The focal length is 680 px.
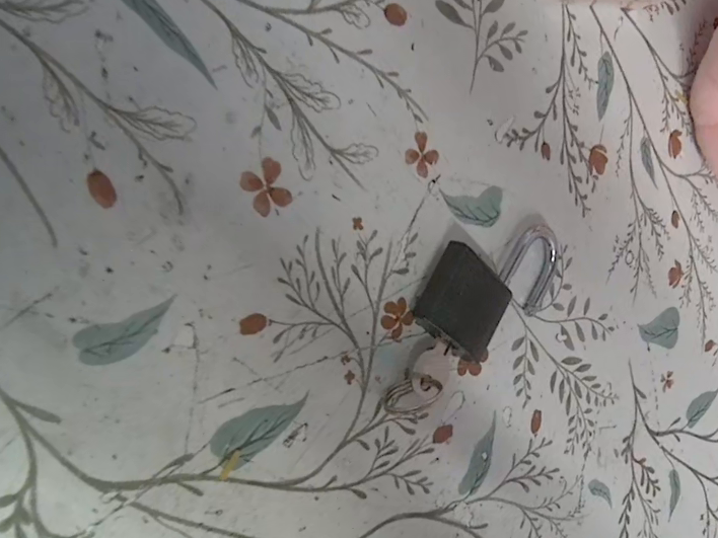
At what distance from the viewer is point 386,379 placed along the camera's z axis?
0.229 m

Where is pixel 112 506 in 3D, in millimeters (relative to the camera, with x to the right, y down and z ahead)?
(-64, 60, 187)

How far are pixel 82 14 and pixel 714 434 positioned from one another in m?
0.337

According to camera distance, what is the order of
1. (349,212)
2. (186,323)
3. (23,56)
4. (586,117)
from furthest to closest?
1. (586,117)
2. (349,212)
3. (186,323)
4. (23,56)

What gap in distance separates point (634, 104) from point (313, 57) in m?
0.146

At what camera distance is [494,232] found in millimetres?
248

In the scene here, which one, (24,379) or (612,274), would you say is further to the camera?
(612,274)

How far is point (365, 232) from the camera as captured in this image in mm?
221

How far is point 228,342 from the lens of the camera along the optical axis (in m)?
0.201

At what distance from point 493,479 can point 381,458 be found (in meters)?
0.056

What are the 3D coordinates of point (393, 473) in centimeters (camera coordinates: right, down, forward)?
(1.2, 6.8, 23.4)

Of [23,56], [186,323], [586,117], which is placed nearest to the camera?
[23,56]

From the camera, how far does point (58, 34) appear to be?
178 millimetres

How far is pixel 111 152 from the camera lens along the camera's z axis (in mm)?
184

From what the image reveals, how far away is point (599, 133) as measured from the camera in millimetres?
274

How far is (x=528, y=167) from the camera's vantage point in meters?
0.255

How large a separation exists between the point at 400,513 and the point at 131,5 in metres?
0.162

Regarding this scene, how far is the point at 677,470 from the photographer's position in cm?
32.9

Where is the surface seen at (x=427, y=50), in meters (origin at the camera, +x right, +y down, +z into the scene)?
(0.023, -0.063, 0.229)

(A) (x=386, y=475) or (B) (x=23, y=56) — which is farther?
(A) (x=386, y=475)

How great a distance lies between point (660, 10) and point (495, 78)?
0.319 ft

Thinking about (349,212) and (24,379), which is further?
(349,212)

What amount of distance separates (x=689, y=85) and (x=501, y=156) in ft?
0.383
